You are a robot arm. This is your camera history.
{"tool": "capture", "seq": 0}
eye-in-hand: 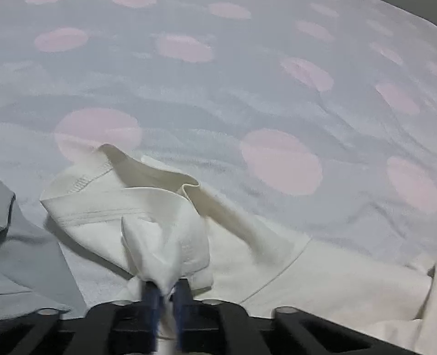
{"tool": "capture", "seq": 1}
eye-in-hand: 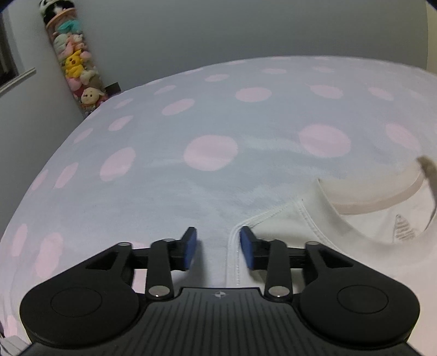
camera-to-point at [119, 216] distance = 212 millimeters
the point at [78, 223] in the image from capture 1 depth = 218 millimeters
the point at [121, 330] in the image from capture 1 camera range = 37 millimeters
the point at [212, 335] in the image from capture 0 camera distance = 95 millimeters
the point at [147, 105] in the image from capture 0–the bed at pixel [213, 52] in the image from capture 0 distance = 134 millimeters
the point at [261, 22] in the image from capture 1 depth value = 1014 millimeters
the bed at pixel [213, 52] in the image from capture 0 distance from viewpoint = 372 millimeters
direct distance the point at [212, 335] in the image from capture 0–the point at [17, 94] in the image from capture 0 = 279 millimeters
